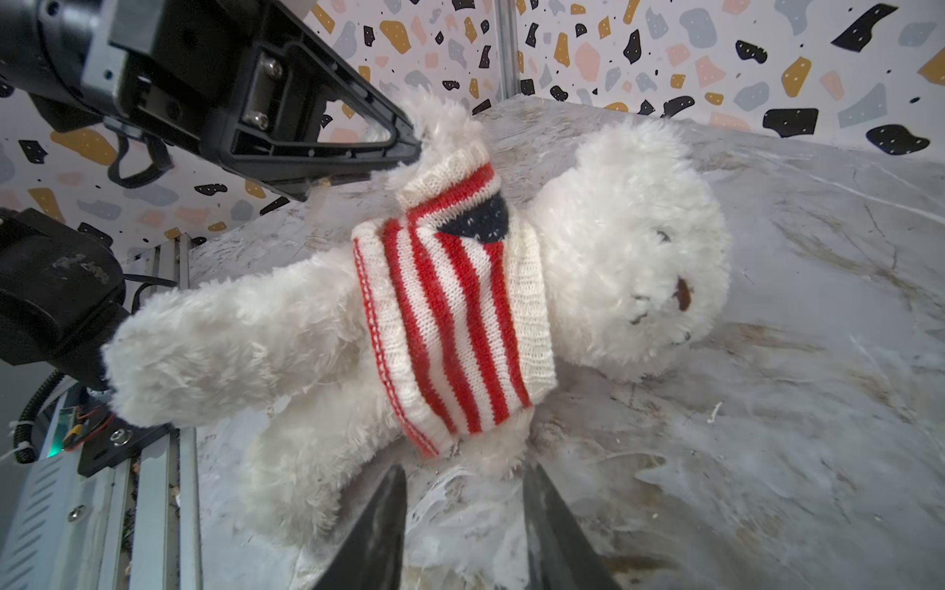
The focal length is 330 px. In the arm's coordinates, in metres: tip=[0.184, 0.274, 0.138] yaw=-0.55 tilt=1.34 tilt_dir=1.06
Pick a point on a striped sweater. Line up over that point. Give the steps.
Striped sweater: pixel (448, 263)
Where the gripper would land: (506, 583)
Offset right in the image ≈ -0.002 m
Offset up in the image ≈ 0.078 m
Image right, in the arm's axes = (cos(yaw), sin(yaw)) = (cos(-0.55), sin(-0.55)) = (0.853, -0.523)
Image up, in the arm's axes = (-sin(yaw), cos(yaw)) = (0.523, 0.853)
Move = offset right × image right + offset up × image up = -0.002 × (0.853, -0.523) + 0.078 × (0.523, 0.853) = (0.039, 0.068) m
Goal = tip + move = (0.184, 0.274) + (0.039, 0.068) = (0.223, 0.342) m
Length of the move = √(0.039² + 0.068²) = 0.078 m
Already lined up (within 0.02 m)? 0.078 ≥ 0.02, so no
